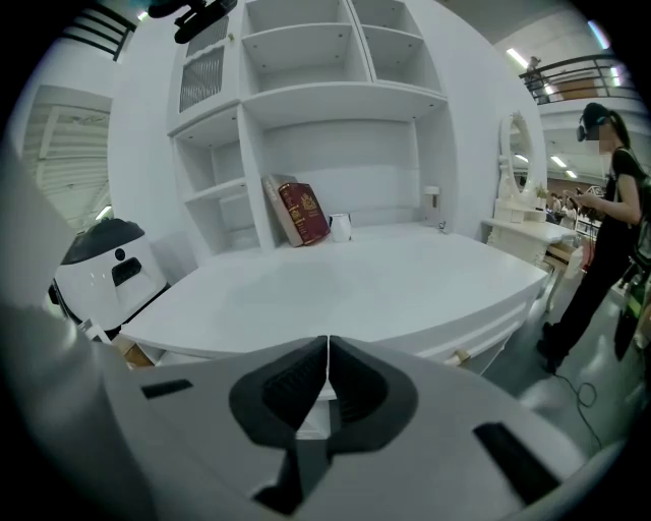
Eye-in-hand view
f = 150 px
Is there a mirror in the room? Yes, a white-framed mirror stands on a table at the right.
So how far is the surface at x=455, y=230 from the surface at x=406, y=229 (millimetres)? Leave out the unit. 203
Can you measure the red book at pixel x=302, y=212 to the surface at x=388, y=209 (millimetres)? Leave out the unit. 438
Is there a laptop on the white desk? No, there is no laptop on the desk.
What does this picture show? A gripper faces a white desk with shelves, where books lean beside a white mug, while a person wearing a headset stands off to the right.
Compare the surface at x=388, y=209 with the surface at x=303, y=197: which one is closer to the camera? surface at x=303, y=197
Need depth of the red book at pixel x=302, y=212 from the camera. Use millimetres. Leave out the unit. 530
